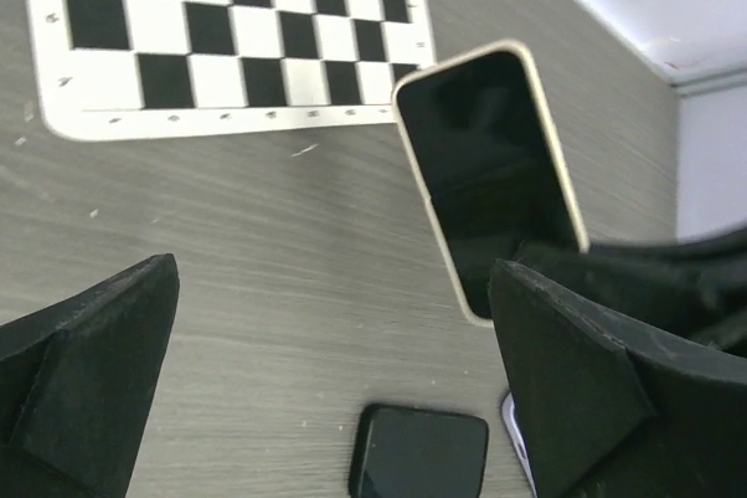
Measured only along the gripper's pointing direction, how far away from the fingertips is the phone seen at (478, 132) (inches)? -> 4.9 inches.
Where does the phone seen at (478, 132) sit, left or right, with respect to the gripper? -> Right.
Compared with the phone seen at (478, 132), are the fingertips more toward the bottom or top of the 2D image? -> Bottom.
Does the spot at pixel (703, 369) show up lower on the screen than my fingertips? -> Yes.
